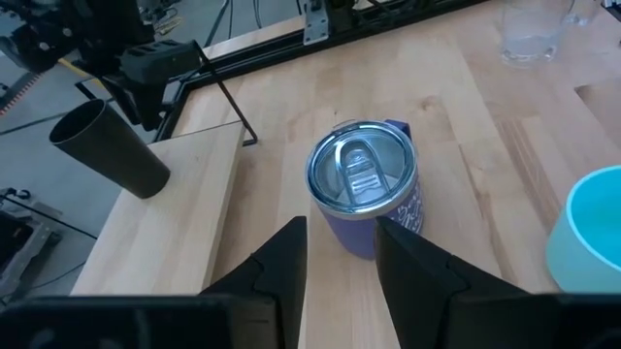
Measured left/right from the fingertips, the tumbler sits 26cm to the left.
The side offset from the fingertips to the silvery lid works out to 3cm to the right.
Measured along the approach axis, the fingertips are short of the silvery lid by 15cm.
